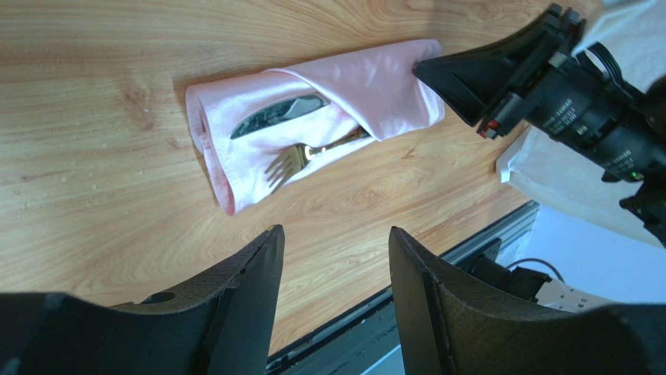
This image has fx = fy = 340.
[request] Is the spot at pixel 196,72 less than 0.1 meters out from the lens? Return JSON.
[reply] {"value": false}
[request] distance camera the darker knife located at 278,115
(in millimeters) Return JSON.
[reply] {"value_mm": 241}
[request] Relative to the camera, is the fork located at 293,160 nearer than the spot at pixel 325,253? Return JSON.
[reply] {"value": true}
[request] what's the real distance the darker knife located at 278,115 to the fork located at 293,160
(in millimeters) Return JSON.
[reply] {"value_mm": 47}
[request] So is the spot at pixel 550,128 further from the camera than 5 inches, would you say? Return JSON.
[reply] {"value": true}
